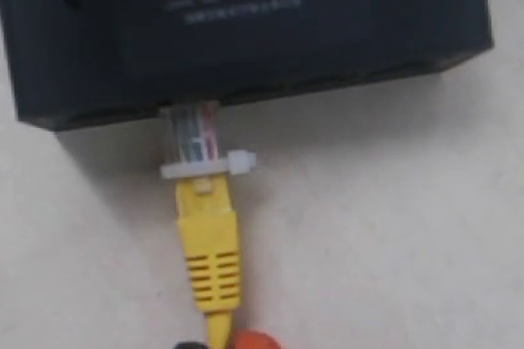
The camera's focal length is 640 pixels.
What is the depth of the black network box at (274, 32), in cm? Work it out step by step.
Actual span ≈ 8.2 cm
Opposite edges: (4, 32), (491, 32)
Span in pixels = 491 − 4 = 487 px
Depth = focal length × actual span / span in pixels = 640 × 8.2 / 487 = 10.8 cm
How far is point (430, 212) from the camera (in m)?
0.14
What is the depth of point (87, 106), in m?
0.11
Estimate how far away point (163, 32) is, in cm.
10.7
